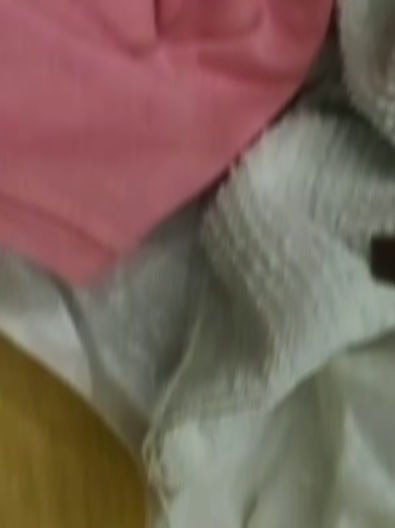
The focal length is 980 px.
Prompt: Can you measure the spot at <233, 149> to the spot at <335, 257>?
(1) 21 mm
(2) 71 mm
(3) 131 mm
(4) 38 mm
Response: (4)

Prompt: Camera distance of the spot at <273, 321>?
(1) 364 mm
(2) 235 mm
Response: (2)

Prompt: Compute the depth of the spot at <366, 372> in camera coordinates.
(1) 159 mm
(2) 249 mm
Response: (2)

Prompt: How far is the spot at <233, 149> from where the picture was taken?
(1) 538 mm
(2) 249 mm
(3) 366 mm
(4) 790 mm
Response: (2)

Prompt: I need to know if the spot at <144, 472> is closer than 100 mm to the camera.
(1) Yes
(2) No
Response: (2)

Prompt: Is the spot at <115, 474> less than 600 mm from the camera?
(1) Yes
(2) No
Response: (1)

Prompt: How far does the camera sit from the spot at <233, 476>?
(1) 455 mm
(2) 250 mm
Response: (2)

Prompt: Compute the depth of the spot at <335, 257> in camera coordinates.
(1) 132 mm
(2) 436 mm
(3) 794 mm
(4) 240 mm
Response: (4)

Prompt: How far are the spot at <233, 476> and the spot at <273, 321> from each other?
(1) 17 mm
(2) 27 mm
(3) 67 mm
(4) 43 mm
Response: (4)

